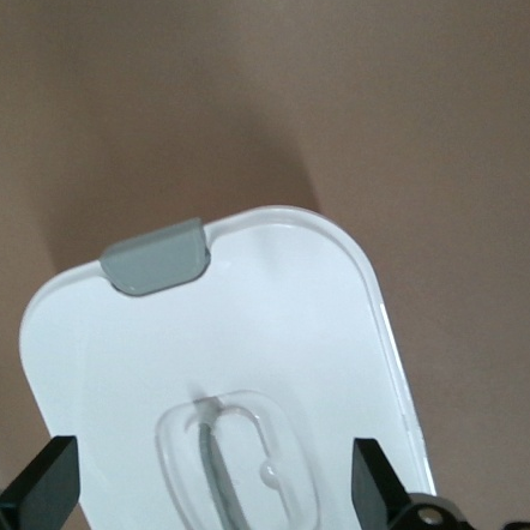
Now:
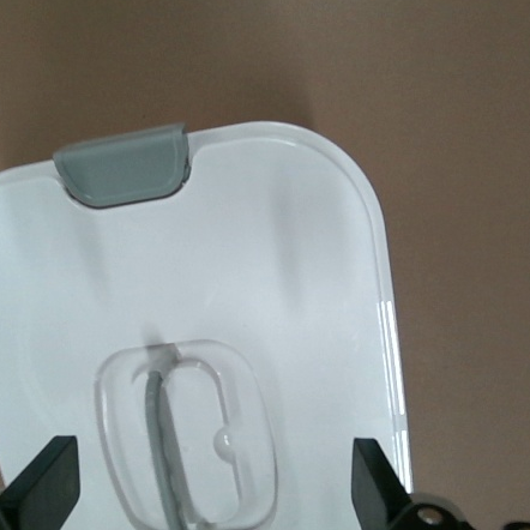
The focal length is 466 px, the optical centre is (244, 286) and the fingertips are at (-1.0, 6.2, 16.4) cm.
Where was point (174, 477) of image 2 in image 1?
[231, 507]
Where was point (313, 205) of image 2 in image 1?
[314, 272]
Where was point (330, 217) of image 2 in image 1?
[329, 280]
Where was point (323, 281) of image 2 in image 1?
[330, 331]
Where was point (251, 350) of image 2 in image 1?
[280, 394]
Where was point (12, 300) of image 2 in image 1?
[79, 377]
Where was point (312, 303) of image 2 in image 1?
[324, 351]
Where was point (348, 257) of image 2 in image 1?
[348, 309]
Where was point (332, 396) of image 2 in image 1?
[354, 423]
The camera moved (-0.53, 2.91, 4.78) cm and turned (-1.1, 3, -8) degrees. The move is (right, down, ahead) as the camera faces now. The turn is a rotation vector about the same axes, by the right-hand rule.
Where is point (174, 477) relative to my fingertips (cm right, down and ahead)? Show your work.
Match in image 1: (231, 507)
Lens distortion: small
Without the rotation = (231, 507) rotated by (1.1, -3, 8) degrees = (177, 492)
Shift in y = 492 − 477 = 15 px
Pixels from centre = 492 − 286 = 206 px
Depth = (focal length × move down − pixels from centre × move ahead) / shift = (466 × 2.91 − 206 × 4.78) / 15 = (1356.06 − 984.68) / 15 = 371.38 / 15 = 24.8 cm
Right of the camera = (x − centre x) × depth / focal length = (174 − 244) × 24.8 / 466 = -3.7 cm
Down from the camera = (y − centre y) × depth / focal length = (477 − 286) × 24.8 / 466 = 10.2 cm
Offset = (right, down, depth) − fingertips = (-3.7, 10.2, 24.8) − (-1.0, 6.2, 16.4) = (-2.7, 4.0, 8.4) cm
Is that point where the fingertips would close? no
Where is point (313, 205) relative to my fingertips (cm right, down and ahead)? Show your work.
Match in image 1: (314, 272)
Lens distortion: small
Without the rotation = (314, 272) rotated by (1.1, -3, 8) degrees = (291, 271)
Shift in y = 271 − 205 = 66 px
Pixels from centre = 271 − 286 = -15 px
Depth = (focal length × move down − pixels from centre × move ahead) / shift = (466 × 2.91 − (-15) × 4.78) / 66 = (1356.06 − (-71.7)) / 66 = 1427.76 / 66 = 21.6 cm
Right of the camera = (x − centre x) × depth / focal length = (313 − 244) × 21.6 / 466 = 3.2 cm
Down from the camera = (y − centre y) × depth / focal length = (205 − 286) × 21.6 / 466 = -3.8 cm
Offset = (right, down, depth) − fingertips = (3.2, -3.8, 21.6) − (-1.0, 6.2, 16.4) = (4.2, -10.0, 5.2) cm
Is that point where the fingertips would close? no
